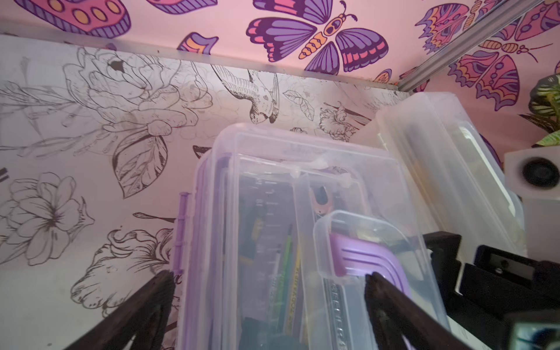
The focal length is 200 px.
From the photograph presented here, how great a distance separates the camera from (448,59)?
1.593 ft

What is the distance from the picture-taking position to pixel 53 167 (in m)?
0.16

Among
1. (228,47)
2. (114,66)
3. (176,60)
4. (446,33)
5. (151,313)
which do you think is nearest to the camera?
(151,313)

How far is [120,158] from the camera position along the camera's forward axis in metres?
0.19

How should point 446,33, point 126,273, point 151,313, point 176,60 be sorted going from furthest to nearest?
1. point 446,33
2. point 176,60
3. point 126,273
4. point 151,313

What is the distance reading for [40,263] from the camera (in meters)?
0.14

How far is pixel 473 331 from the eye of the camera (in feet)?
0.52

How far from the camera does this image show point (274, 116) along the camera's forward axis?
298 mm

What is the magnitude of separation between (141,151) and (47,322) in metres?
0.14

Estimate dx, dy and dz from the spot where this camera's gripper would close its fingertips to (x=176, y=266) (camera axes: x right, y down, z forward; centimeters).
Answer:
(-8.5, 2.9, 8.1)

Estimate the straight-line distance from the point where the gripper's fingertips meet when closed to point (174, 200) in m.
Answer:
0.14

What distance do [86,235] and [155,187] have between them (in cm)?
6.1

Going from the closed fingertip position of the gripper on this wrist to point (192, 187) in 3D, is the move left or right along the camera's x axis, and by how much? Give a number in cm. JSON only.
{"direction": "left", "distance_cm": 8.2}

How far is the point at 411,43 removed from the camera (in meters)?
0.44

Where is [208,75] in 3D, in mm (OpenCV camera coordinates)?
(-85, -122, 267)

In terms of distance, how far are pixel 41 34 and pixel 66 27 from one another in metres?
0.03

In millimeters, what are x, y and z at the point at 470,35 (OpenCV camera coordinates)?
(461, -294, 451)

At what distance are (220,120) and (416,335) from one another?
0.25 meters

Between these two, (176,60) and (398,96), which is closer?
(176,60)

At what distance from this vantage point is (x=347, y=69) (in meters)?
0.45

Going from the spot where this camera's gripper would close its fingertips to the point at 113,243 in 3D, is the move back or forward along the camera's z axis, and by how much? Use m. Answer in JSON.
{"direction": "forward", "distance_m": 0.069}

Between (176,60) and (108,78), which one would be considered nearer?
(108,78)

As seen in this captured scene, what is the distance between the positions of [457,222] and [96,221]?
0.40 m

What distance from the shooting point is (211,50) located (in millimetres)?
300

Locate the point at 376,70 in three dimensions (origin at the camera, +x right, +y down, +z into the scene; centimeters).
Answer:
(26.2, -23.5, 48.7)

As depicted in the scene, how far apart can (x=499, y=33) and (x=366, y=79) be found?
0.885 ft

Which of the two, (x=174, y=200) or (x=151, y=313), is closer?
(x=151, y=313)
